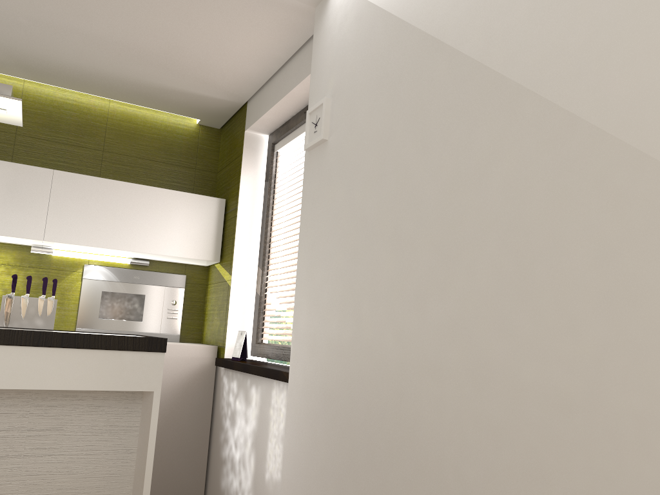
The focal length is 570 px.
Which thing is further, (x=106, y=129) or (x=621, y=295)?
(x=106, y=129)

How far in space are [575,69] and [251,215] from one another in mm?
2676

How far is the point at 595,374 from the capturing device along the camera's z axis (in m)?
1.10

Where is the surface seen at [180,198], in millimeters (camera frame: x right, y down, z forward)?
(-973, -317, 3727)

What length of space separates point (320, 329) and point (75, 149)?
98.1 inches

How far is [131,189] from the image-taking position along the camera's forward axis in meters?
3.59

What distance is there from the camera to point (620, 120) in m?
1.13

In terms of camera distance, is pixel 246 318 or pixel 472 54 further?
pixel 246 318

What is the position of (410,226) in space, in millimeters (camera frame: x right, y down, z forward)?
(242, -63, 1724)

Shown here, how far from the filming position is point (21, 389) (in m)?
2.08

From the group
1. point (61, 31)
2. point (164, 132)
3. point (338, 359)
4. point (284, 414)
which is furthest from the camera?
point (164, 132)

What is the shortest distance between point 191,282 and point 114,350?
199 cm

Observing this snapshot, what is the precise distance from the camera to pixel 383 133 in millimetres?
1934

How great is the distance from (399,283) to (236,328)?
2.04 meters

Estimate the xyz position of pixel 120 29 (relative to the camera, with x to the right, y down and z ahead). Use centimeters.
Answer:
(-107, -112, 293)

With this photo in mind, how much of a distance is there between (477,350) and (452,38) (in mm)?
897

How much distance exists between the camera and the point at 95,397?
219 cm

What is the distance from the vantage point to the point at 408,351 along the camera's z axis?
1651 mm

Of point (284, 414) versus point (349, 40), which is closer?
point (349, 40)

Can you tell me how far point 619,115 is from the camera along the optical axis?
1132 millimetres

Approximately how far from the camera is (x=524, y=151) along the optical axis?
1346mm

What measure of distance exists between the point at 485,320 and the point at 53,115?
11.1ft

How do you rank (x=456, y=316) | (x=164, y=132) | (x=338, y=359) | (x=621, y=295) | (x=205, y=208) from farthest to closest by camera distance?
(x=164, y=132) → (x=205, y=208) → (x=338, y=359) → (x=456, y=316) → (x=621, y=295)
